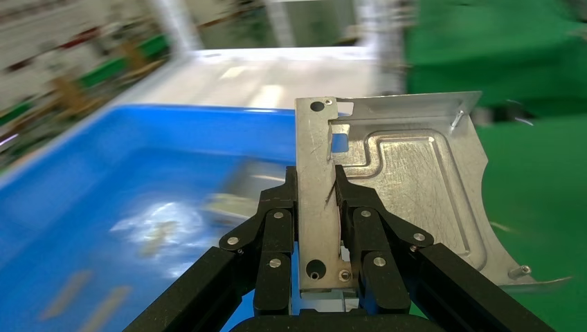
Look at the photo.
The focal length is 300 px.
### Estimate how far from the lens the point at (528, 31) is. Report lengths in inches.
Its depth is about 50.4 in.

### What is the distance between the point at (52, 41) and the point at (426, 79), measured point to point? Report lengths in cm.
The distance is about 330.5 cm.

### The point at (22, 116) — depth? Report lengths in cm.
271.4 cm, roughly.

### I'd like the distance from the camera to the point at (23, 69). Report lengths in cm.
268.6 cm from the camera.

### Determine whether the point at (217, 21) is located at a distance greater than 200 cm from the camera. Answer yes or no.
Yes.

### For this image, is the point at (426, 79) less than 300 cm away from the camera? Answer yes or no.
Yes.

